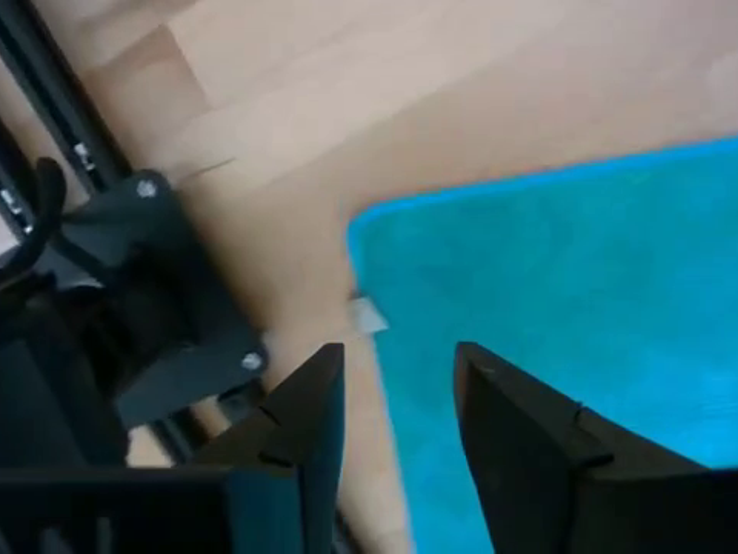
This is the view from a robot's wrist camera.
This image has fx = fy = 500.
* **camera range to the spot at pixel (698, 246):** 10 inches
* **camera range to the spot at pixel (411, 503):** 12 inches
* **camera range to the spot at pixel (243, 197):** 11 inches
